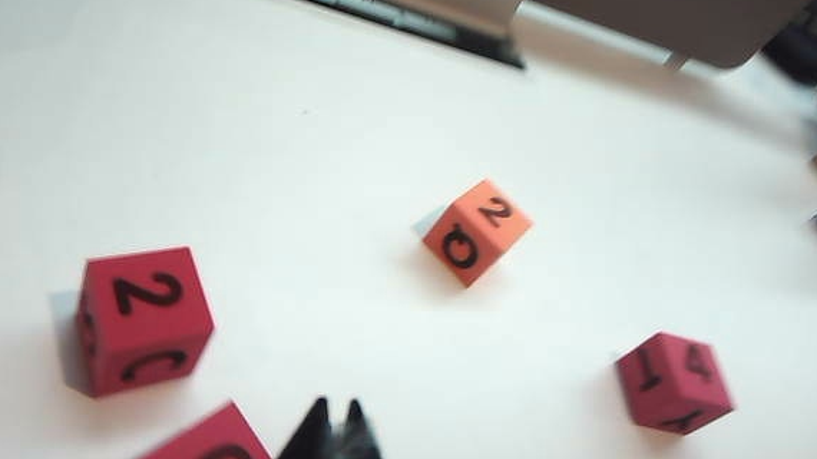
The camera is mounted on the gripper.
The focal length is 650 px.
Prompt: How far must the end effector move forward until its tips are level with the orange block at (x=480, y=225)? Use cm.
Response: 32.2 centimetres

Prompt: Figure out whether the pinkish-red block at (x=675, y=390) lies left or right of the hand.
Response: right

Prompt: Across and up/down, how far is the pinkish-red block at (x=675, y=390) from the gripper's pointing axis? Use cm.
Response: right: 19.6 centimetres; down: 27.4 centimetres

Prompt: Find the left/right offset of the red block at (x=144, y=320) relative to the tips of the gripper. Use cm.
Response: left: 11.4 centimetres

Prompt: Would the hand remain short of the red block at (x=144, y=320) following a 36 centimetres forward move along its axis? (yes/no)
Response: no

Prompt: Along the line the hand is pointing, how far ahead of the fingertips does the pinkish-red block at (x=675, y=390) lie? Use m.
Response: 0.254 metres

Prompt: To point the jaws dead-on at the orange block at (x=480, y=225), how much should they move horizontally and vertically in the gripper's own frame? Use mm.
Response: right: 65 millimetres; down: 186 millimetres

